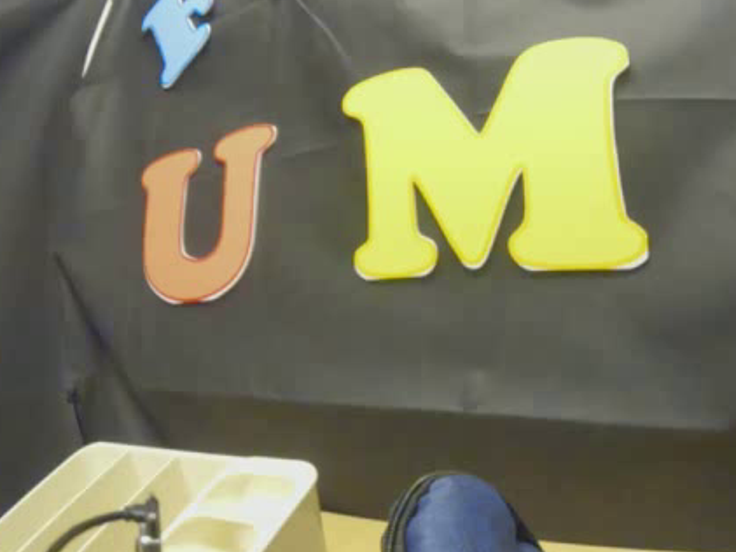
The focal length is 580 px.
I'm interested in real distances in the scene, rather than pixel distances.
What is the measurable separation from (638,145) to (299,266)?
1.480 ft

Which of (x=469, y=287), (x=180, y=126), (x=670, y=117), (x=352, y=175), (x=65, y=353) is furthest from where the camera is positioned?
(x=65, y=353)

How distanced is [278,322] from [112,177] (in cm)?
53.7

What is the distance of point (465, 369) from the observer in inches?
24.74

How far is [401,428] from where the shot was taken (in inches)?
26.37

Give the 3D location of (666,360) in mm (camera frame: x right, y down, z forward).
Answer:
(286, 79, 497)

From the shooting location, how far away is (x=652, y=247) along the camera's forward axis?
0.515 meters

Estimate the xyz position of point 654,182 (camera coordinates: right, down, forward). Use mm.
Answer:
(268, -122, 516)

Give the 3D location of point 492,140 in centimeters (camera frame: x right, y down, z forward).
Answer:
(12.9, -17.9, 62.6)

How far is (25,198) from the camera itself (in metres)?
1.033

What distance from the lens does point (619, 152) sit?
540 millimetres

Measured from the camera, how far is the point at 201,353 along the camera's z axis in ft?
2.875

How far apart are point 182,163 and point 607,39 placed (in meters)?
0.648

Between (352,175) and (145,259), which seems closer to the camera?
(352,175)

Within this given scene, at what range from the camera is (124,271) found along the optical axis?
1006mm

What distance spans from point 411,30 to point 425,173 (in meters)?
0.232

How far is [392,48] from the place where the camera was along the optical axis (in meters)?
0.705

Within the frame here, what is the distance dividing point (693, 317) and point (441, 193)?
31.7 cm

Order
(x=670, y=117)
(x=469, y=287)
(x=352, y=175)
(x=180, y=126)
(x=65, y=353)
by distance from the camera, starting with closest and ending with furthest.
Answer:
1. (x=670, y=117)
2. (x=469, y=287)
3. (x=352, y=175)
4. (x=180, y=126)
5. (x=65, y=353)

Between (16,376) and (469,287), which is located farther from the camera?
(16,376)

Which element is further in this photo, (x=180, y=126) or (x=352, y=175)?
(x=180, y=126)

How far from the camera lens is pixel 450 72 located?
660 mm

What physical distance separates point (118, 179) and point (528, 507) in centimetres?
94.7
